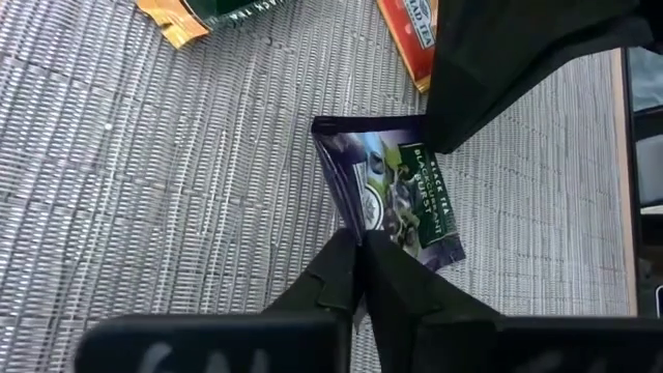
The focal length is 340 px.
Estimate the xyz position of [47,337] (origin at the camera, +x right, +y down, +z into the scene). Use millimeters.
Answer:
(-60, 31, 70)

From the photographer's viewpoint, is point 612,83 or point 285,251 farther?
point 612,83

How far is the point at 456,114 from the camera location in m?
0.129

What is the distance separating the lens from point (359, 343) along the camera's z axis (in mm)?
115

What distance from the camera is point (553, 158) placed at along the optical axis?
20.7cm

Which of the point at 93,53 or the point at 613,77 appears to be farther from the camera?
the point at 613,77

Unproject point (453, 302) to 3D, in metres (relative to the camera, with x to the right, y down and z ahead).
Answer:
(0.023, 0.021, 0.064)

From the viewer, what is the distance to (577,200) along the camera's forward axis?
0.720 ft

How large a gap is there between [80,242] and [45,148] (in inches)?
0.87

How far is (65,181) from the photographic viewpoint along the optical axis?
74mm

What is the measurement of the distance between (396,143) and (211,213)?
74mm

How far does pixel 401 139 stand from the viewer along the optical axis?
133mm

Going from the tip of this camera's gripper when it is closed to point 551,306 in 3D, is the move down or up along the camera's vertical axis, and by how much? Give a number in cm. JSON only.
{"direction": "down", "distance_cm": 4.5}

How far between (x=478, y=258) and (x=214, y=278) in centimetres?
11.6

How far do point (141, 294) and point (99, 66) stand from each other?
0.056 meters

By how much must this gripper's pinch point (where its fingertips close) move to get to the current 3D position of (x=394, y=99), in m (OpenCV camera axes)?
(0.014, -0.055, 0.026)

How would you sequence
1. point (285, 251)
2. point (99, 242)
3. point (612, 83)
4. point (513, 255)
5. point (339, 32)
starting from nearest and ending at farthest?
point (99, 242), point (285, 251), point (339, 32), point (513, 255), point (612, 83)

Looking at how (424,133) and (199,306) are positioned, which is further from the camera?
(424,133)

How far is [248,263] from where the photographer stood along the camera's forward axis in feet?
0.310

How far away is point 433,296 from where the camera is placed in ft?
0.213

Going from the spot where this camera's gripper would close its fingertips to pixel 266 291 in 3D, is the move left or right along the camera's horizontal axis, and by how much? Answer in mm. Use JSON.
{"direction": "left", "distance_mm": 30}

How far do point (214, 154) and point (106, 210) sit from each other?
29 millimetres

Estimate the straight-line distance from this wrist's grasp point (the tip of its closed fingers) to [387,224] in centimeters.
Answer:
1.7

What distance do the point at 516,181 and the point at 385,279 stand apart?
0.447 feet

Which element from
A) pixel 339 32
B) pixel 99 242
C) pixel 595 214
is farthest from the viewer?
pixel 595 214

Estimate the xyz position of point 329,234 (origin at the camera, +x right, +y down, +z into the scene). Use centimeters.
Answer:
(-0.1, 1.5, 11.1)

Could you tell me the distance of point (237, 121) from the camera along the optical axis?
9.8 cm
